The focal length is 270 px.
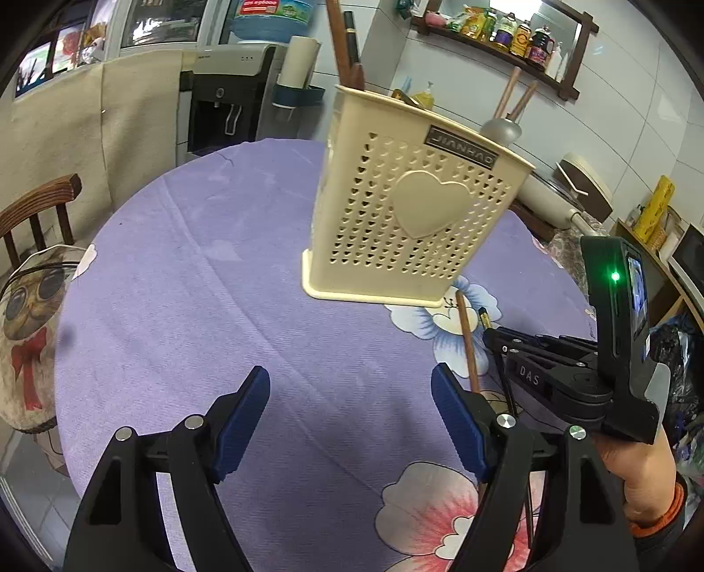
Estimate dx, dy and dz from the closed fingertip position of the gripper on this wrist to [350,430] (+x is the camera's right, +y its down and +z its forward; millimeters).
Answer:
(0, 47, 19)

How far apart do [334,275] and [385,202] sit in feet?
0.234

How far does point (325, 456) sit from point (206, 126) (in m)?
1.012

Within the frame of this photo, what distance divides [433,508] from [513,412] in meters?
0.110

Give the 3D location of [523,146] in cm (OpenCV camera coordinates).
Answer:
(76.4, -66.8, 88.3)

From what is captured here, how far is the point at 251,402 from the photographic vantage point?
0.303ft

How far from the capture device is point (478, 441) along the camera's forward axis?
0.066m

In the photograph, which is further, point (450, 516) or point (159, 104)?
point (159, 104)

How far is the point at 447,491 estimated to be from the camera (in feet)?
0.427

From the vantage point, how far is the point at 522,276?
34.3 cm

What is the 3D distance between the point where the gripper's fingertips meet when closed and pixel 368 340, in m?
0.072

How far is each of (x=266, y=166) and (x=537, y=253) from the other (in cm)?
50.6

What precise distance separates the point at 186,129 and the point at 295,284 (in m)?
0.943

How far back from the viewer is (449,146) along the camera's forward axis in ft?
0.435

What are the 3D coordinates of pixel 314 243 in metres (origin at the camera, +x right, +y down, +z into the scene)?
(-0.027, -0.039, 0.192)

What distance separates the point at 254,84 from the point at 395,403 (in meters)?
0.820

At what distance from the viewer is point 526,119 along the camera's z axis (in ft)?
2.635

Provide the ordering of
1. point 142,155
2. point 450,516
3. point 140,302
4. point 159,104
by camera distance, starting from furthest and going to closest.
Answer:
point 142,155 → point 159,104 → point 140,302 → point 450,516

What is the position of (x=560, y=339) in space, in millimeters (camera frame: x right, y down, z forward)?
(182, 37, 181)

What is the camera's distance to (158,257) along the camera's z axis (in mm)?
196

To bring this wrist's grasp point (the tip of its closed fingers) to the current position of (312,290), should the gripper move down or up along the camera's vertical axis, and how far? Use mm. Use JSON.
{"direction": "up", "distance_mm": 40}

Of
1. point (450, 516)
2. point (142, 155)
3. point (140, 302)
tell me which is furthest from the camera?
point (142, 155)

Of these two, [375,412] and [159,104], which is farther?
[159,104]

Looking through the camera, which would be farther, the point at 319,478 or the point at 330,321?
the point at 330,321

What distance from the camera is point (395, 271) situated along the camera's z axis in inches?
8.26

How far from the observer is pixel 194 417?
0.069 m

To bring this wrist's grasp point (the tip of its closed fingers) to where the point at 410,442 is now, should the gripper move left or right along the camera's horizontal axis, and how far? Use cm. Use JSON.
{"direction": "right", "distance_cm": 3.8}
